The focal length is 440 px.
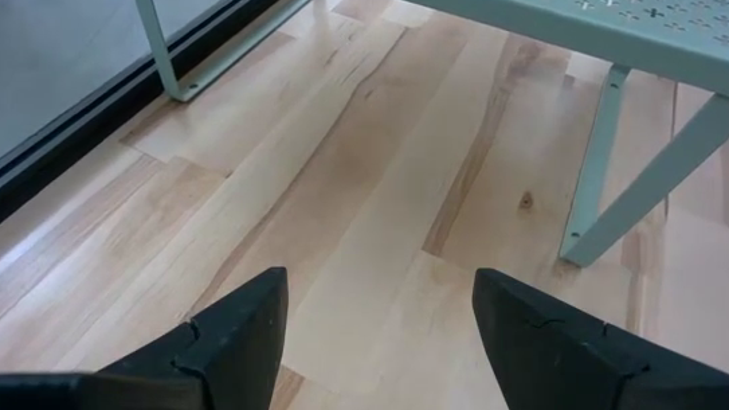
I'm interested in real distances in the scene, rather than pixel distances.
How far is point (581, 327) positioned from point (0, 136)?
6.153 feet

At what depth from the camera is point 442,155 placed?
11.98 inches

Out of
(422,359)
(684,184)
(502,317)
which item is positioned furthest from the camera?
(684,184)

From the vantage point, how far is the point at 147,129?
30.1cm

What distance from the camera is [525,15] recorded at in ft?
0.56

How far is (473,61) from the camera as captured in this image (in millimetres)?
373

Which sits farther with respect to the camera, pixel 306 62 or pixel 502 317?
pixel 306 62

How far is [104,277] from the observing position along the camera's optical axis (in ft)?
0.76

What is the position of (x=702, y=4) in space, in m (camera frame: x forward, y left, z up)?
(0.173, -0.130, 0.077)

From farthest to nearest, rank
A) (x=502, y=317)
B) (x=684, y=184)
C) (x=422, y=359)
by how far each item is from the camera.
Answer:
1. (x=684, y=184)
2. (x=422, y=359)
3. (x=502, y=317)

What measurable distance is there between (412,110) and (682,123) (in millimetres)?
207

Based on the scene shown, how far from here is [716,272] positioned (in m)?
0.26

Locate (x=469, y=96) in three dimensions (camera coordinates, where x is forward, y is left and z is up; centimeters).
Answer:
(34.5, -8.1, 8.5)

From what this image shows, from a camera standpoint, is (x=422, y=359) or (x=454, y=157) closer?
(x=422, y=359)

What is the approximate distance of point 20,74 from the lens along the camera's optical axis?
1613mm

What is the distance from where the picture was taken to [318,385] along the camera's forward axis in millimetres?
207

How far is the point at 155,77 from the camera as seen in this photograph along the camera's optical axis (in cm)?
31.5

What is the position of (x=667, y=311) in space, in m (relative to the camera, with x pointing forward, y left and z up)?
(0.244, -0.166, -0.058)

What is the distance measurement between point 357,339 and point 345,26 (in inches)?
11.28

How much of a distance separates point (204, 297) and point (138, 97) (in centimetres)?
17.0

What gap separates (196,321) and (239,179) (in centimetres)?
21.6

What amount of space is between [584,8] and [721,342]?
192mm

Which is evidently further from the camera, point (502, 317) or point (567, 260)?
point (567, 260)
